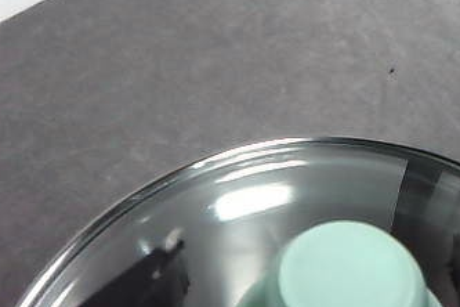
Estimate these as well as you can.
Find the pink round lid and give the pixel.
Not visible.

